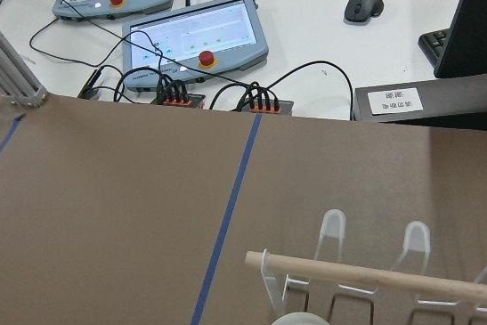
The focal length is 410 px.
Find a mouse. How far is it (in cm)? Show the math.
Position in the image: (366, 4)
Edge pixels: (347, 4), (383, 4)
Span in the image = 383 − 347 = 36 px
True span ≈ 7.9 cm
Distance from the camera = focal length × true span ÷ span in the image = 410 × 7.9 ÷ 36 = 90.0 cm
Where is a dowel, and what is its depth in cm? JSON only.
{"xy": [442, 288], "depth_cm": 29.0}
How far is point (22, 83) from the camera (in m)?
0.649
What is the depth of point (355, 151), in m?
0.576
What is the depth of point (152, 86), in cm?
81.1
